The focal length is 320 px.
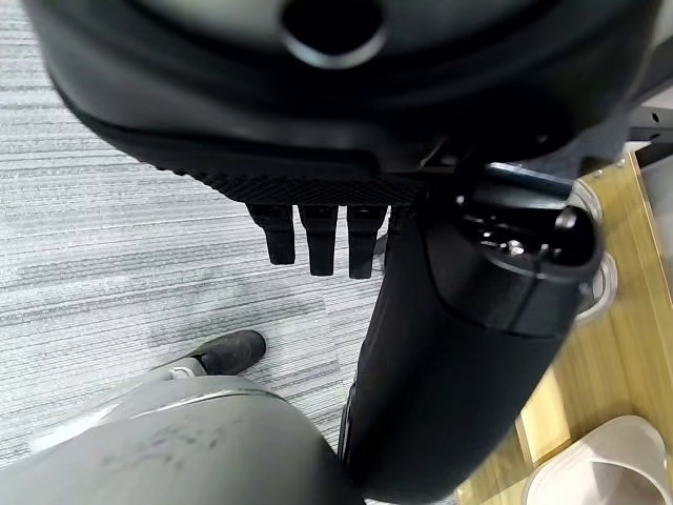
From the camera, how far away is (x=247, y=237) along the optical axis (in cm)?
55.0

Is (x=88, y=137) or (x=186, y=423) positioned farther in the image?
(x=88, y=137)

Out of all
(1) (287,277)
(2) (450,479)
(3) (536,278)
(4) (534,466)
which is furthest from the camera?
(1) (287,277)

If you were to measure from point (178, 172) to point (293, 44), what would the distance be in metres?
0.042

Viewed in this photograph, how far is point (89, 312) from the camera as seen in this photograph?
18.65 inches

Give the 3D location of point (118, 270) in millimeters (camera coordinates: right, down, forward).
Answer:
(-356, 10, 487)

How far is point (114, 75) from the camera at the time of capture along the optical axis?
4.2cm

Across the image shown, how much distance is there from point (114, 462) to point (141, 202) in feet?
1.765

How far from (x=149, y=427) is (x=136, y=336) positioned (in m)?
0.503

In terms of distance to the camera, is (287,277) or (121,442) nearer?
(121,442)

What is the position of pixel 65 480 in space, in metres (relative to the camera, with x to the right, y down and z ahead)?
(-0.058, 0.044, 0.064)

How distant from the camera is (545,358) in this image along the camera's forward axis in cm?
5.3

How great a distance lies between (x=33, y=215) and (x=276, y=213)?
0.546m

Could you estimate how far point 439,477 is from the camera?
0.069m

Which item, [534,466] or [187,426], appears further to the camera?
[534,466]

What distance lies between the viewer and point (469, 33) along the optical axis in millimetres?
38

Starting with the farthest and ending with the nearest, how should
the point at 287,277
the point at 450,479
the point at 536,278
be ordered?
the point at 287,277
the point at 450,479
the point at 536,278

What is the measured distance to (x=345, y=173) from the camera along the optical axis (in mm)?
57

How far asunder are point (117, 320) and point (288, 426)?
52.8 centimetres

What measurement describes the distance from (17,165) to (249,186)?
60.6 centimetres

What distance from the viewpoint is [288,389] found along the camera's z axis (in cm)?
55.2

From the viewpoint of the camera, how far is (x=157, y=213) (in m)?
0.509

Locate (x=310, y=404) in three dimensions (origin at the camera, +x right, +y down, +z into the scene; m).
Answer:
(-0.073, 0.247, 0.564)
